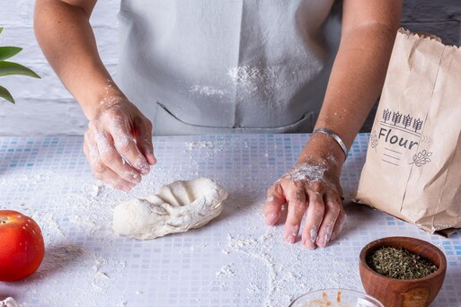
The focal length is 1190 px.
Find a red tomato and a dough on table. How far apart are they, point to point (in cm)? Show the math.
Red tomato: at (5, 246), depth ≈ 123.3 cm
Dough on table: at (170, 209), depth ≈ 132.1 cm
Gap in the image plane ≈ 17.3 cm
Depth gap = 132.1 - 123.3 = 8.8 cm
Straight-line distance = √(gap in the image plane² + depth gap²) = √(17.3² + 8.8²) = 19.4 cm
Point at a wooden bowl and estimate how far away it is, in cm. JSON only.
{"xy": [403, 288], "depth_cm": 117.7}
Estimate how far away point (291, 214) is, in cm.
131.2
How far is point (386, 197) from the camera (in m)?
1.327
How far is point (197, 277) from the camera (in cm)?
125.6
